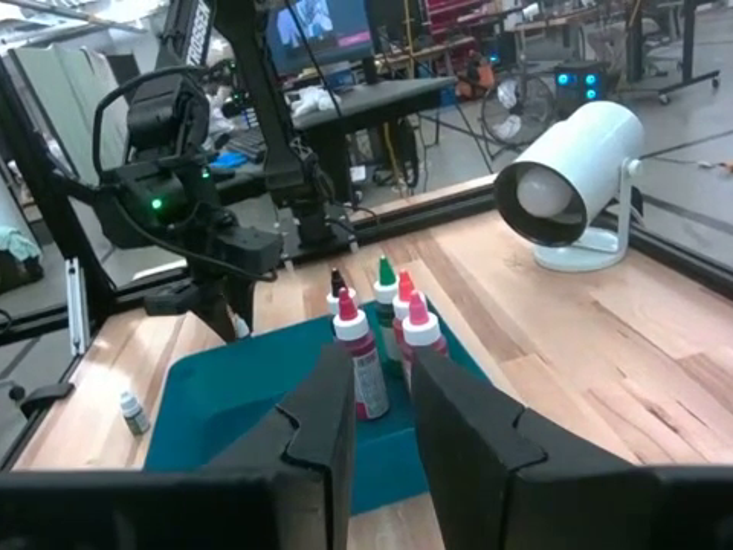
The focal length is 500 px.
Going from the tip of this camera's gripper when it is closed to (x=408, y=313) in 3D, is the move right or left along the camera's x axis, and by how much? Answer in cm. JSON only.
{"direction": "right", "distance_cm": 2.8}

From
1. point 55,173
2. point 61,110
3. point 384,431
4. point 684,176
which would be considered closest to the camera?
point 384,431

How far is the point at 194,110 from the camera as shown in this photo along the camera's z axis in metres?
0.479

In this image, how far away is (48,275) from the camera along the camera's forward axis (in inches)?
144.86

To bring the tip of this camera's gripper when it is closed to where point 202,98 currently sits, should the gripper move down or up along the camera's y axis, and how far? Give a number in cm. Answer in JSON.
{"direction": "up", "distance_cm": 19.8}

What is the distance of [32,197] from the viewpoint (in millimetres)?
684

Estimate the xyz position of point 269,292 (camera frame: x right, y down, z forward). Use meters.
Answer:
(-0.146, 0.026, 0.732)

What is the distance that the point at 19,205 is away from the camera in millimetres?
4017

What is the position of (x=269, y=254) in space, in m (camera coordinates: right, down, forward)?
(-0.102, -0.022, 0.514)

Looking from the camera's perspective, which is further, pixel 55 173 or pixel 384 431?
pixel 55 173

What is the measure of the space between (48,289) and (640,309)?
3.995 m

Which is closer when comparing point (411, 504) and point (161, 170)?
point (411, 504)

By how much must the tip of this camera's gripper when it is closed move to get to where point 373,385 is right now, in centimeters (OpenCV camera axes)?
(0.2, 7.5, 31.2)

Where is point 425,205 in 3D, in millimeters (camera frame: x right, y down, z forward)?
(100, -120, 870)

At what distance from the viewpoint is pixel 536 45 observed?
4092mm

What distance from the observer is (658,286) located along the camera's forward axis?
0.528m

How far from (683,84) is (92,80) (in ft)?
15.839

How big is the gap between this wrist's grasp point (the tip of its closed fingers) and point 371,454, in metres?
0.239

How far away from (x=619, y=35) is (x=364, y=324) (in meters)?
4.658

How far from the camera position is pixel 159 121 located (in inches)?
18.13

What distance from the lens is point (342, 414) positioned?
74mm

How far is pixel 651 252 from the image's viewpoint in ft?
1.910

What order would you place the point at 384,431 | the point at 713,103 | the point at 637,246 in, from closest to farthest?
the point at 384,431 < the point at 637,246 < the point at 713,103

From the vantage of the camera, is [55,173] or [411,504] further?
[55,173]

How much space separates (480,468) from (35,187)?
80.0 centimetres

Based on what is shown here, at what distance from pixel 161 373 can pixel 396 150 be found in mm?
1750

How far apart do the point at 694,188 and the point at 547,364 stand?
2.924 meters
